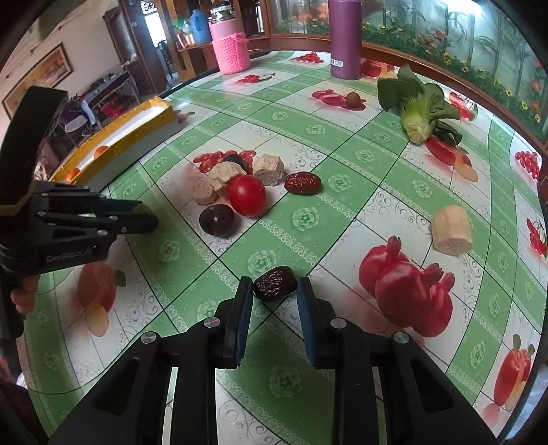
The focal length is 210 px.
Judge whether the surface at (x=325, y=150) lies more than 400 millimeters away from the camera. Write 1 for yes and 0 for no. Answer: 0
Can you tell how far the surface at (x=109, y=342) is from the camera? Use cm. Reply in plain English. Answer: From the viewpoint of this photo, the surface at (x=109, y=342) is 12.2 centimeters away.
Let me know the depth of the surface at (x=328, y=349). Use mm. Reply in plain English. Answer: From where the picture was taken, the surface at (x=328, y=349) is about 64 millimeters away.
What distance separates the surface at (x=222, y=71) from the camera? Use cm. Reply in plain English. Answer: The camera sees the surface at (x=222, y=71) at a depth of 40.3 centimeters.
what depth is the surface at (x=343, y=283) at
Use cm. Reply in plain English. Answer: The distance from the camera to the surface at (x=343, y=283) is 13.4 centimeters.
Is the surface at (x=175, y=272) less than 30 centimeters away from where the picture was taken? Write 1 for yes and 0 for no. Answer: 1
